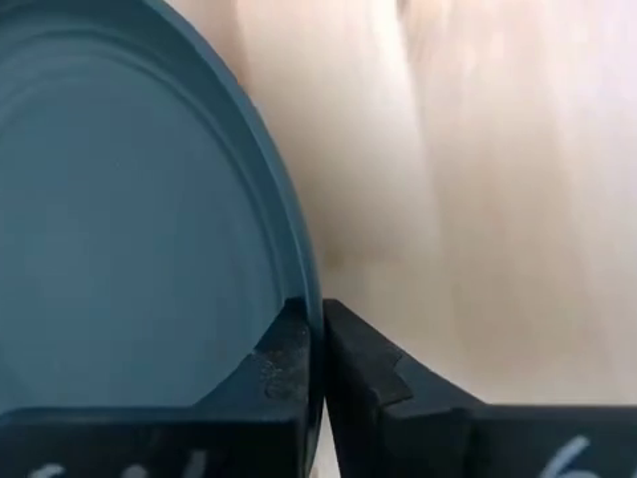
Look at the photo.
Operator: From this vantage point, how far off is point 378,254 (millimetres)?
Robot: About 115 mm
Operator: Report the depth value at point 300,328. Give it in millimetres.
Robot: About 87 mm
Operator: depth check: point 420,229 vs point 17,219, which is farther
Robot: Point 17,219
